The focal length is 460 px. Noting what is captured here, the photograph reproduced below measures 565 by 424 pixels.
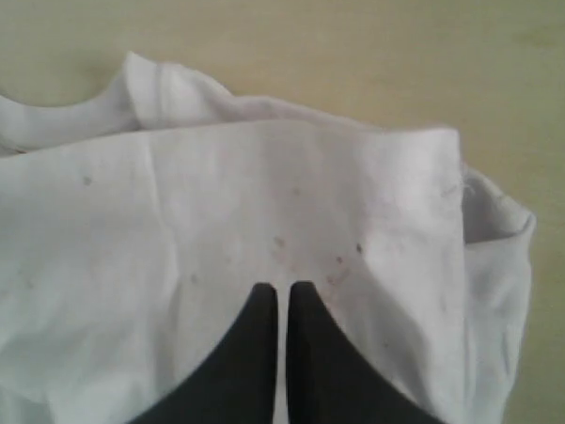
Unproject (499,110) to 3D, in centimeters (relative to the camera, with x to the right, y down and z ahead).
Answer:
(6.7, -3.2, 14.3)

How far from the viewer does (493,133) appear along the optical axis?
0.144 metres

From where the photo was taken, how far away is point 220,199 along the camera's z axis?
0.180m

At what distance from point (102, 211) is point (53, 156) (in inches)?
1.68

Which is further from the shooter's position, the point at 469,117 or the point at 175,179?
the point at 175,179

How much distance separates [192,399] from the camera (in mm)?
69

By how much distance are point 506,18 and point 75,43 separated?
0.201 meters

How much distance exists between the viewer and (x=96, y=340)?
212mm

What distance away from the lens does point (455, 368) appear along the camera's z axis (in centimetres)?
13.5

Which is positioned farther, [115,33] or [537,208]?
[115,33]

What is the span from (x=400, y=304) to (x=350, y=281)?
1.8 cm

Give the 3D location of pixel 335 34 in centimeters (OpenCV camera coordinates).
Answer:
(1.9, -6.6, 17.0)

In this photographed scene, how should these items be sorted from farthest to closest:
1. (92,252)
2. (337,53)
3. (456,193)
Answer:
1. (92,252)
2. (337,53)
3. (456,193)

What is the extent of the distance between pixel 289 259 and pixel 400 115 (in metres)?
0.063

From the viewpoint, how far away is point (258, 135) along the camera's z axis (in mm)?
173

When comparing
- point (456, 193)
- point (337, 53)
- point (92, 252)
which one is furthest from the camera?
point (92, 252)

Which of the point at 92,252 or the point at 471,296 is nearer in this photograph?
the point at 471,296

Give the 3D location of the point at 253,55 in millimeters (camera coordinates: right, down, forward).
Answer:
(-12, -63, 186)

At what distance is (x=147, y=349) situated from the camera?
198 millimetres

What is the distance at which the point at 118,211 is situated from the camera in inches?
8.14

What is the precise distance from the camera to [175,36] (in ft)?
0.675

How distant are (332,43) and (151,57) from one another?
0.294 ft

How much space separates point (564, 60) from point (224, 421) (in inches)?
5.39
